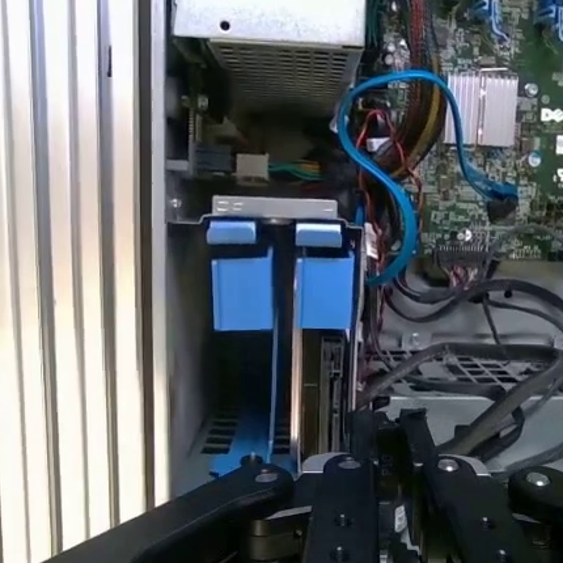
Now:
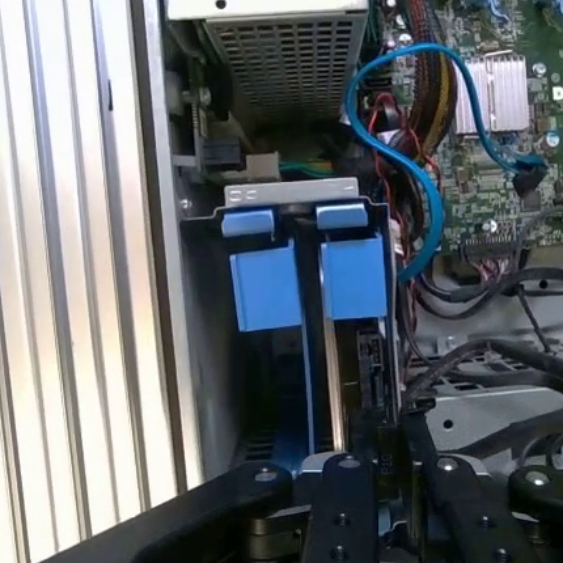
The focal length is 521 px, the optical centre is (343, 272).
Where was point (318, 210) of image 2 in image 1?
[298, 227]
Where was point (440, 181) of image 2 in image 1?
[421, 190]
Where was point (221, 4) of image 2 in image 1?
[225, 26]
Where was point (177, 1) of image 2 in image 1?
[183, 16]
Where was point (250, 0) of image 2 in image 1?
[253, 25]
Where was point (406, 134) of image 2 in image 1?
[393, 146]
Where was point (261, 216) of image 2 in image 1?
[244, 228]
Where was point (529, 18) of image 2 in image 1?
[528, 38]
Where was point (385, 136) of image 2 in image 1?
[374, 143]
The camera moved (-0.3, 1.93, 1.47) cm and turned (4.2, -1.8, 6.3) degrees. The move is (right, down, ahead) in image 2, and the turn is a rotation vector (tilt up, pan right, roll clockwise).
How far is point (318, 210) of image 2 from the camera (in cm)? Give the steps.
Same point in image 1: (298, 227)
Lens distortion: small
Corrected for the turn = (298, 227) rotated by (-4.2, 1.8, -6.3) degrees = (312, 270)
Shift in y = 270 - 210 = 60 px
Pixels from centre = 270 - 272 = -2 px
Depth = (focal length × move down - pixels from centre × move ahead) / shift = (521 × 1.93 - (-2) × 1.47) / 60 = (1005.53 - (-2.94)) / 60 = 1008.47 / 60 = 16.8 cm
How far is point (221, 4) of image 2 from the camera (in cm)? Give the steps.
Same point in image 1: (225, 26)
Lens distortion: small
Corrected for the turn = (225, 26) rotated by (-4.2, 1.8, -6.3) degrees = (222, 86)
Shift in y = 86 - 4 = 82 px
Pixels from centre = 86 - 272 = -186 px
Depth = (focal length × move down - pixels from centre × move ahead) / shift = (521 × 1.93 - (-186) × 1.47) / 82 = (1005.53 - (-273.42)) / 82 = 1278.95 / 82 = 15.6 cm
